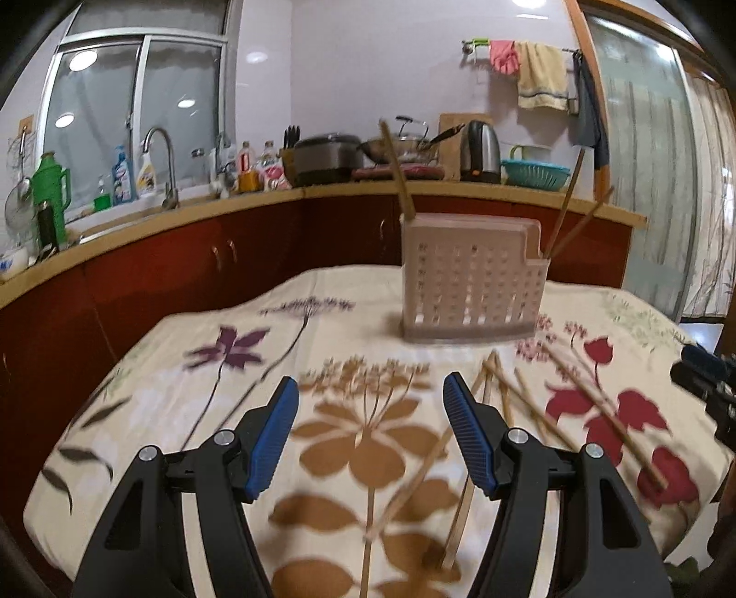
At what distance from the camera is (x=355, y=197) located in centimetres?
87.5

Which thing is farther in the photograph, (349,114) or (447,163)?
(349,114)

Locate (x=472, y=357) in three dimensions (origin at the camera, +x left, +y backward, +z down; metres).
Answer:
(-0.119, -0.308, 0.055)

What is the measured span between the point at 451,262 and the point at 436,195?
0.544m

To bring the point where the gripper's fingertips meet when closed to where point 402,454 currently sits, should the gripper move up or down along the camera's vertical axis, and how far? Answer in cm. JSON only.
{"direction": "down", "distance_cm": 7.8}

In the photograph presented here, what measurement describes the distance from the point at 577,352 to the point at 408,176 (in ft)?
2.630

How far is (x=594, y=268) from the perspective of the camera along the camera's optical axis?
1.959 feet

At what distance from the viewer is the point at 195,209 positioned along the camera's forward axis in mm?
601

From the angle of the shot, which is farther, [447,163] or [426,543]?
[447,163]

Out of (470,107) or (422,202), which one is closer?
(422,202)

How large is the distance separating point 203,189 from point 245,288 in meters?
0.706

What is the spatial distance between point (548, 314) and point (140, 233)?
2.756 feet

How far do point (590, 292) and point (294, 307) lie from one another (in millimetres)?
597

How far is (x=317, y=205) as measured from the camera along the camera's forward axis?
3.136 ft

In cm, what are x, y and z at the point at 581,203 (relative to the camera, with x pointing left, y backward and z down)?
(-55.2, -54.0, -27.6)

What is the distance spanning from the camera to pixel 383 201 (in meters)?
0.833

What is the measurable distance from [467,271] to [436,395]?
0.442ft

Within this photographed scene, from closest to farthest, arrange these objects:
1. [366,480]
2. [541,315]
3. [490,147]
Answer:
1. [366,480]
2. [541,315]
3. [490,147]

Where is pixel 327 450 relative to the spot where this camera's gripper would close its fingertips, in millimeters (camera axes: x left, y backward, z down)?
(33, -72, 77)

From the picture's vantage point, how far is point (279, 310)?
0.447 m

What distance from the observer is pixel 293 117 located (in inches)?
56.58

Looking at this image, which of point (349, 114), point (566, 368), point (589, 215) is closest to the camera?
point (589, 215)

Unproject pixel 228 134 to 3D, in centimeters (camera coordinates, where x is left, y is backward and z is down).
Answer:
(76.5, -117.3, -95.5)

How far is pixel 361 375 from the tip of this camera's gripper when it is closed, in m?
0.163

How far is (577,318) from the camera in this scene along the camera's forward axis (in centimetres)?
36.8

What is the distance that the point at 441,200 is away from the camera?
74.3 cm

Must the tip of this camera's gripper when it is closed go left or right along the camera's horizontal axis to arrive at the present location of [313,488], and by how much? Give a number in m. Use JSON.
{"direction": "left", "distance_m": 0.040}
